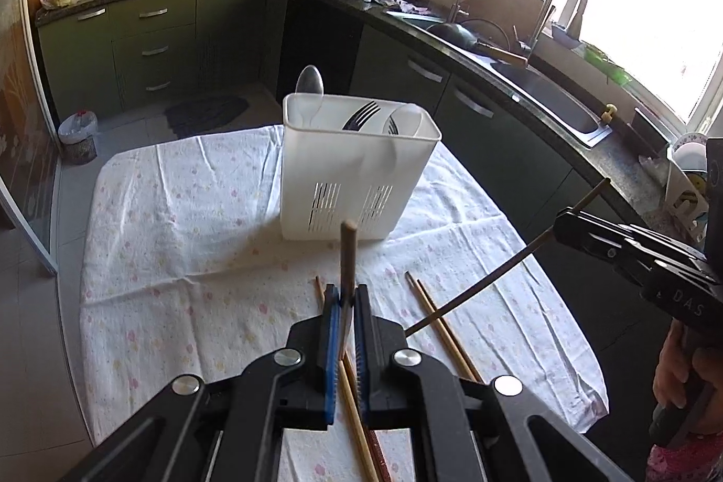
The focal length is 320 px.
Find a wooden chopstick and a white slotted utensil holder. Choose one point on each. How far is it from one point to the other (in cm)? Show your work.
Wooden chopstick: at (348, 258), depth ≈ 12.7 cm
White slotted utensil holder: at (355, 167), depth ≈ 29.1 cm
Gap across the image ≈ 6.2 cm
Depth gap = 29.1 - 12.7 = 16.4 cm
Straight-line distance = √(gap across the image² + depth gap²) = √(6.2² + 16.4²) = 17.5 cm
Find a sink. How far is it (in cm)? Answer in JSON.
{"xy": [552, 98], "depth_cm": 89.0}
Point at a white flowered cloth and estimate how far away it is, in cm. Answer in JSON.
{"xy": [180, 250], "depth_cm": 32.8}
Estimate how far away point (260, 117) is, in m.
1.74
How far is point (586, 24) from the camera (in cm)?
83.8
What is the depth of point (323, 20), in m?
1.14
